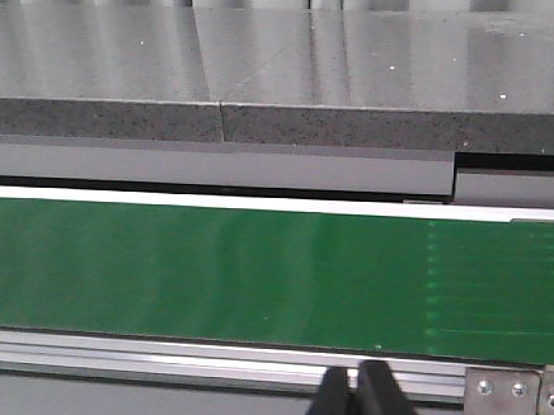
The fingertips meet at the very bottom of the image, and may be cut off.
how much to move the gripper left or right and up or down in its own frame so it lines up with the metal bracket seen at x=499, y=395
66mm right and 102mm down.

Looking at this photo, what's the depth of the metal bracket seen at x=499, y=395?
Approximately 296mm.

